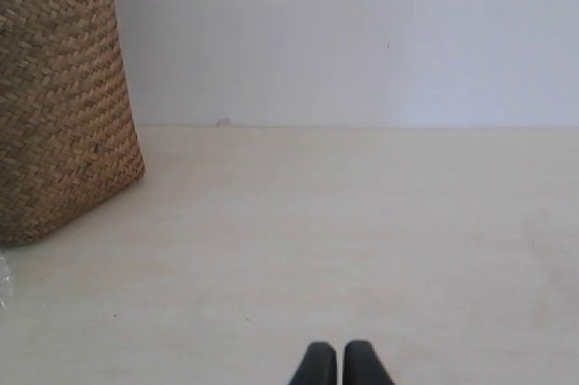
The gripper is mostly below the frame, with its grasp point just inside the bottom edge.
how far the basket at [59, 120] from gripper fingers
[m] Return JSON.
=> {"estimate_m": 0.420}
